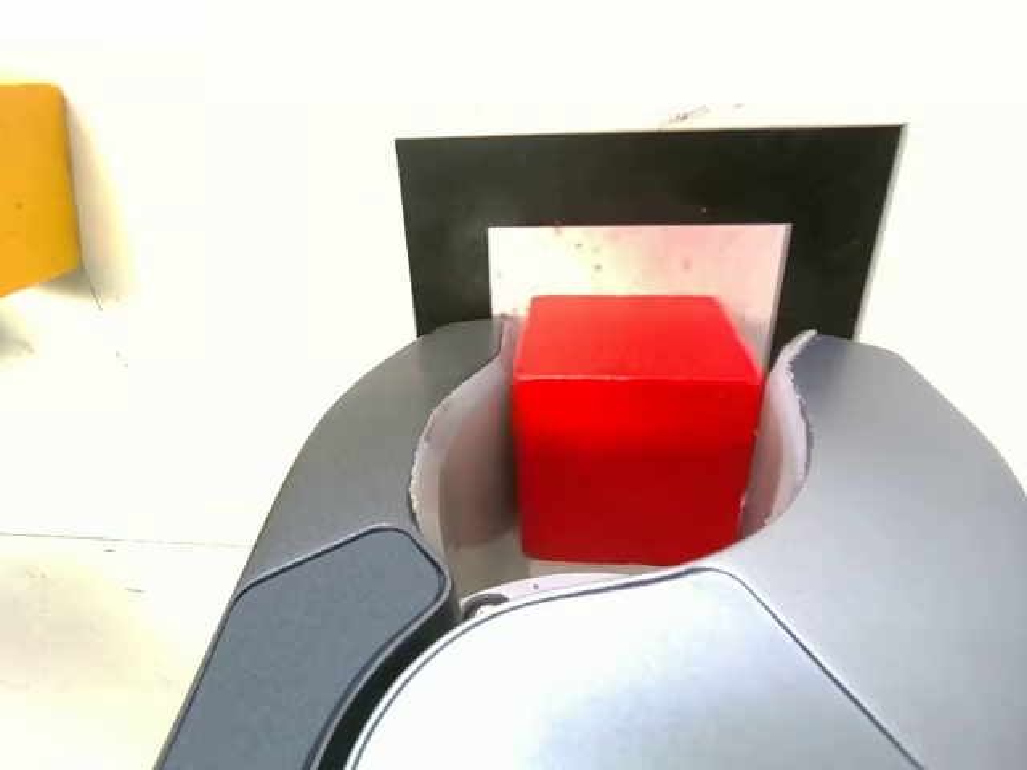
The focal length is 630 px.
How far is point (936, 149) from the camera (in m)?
0.118
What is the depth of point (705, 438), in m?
0.102
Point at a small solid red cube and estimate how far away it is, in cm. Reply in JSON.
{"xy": [636, 413], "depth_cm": 10.1}
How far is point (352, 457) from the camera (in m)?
0.087
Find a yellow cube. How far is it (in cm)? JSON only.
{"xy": [37, 193], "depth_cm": 12.8}
